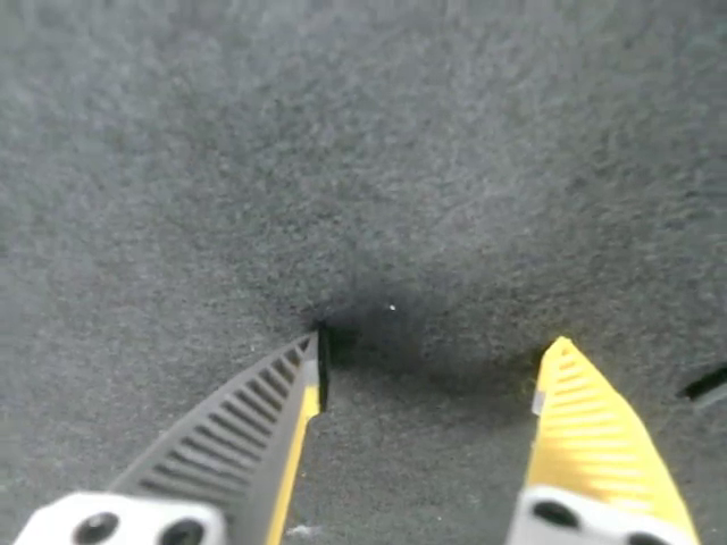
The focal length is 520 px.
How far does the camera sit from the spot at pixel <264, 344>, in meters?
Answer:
0.21 meters
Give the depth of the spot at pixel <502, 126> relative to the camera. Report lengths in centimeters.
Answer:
15 centimeters
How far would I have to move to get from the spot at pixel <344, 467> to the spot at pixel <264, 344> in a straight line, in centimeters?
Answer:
9 centimeters
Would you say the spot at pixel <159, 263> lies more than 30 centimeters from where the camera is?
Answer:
No
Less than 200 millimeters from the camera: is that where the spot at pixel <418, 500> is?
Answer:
No
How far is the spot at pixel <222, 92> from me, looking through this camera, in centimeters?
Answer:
15 centimeters
